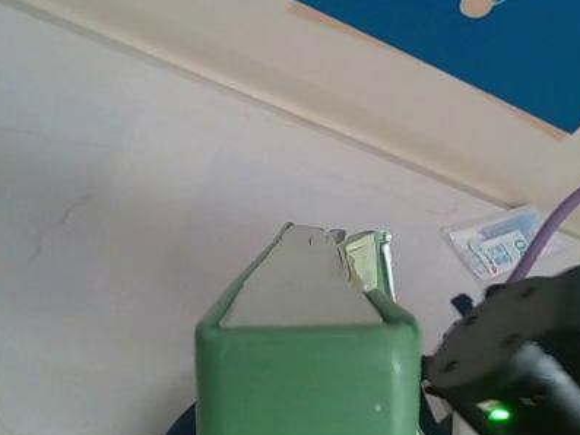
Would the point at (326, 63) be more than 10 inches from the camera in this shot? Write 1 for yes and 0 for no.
1
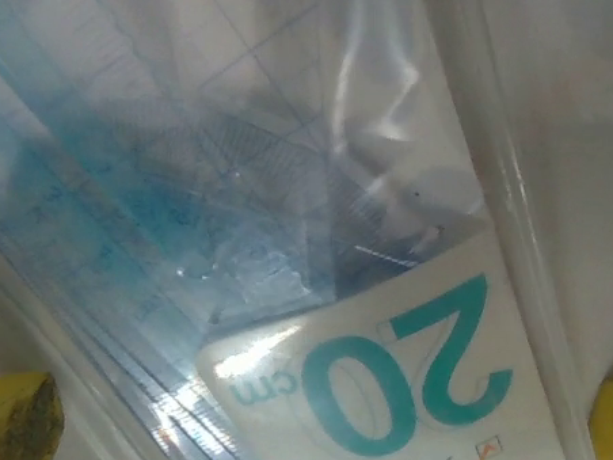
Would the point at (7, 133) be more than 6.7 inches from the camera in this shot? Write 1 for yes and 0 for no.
0
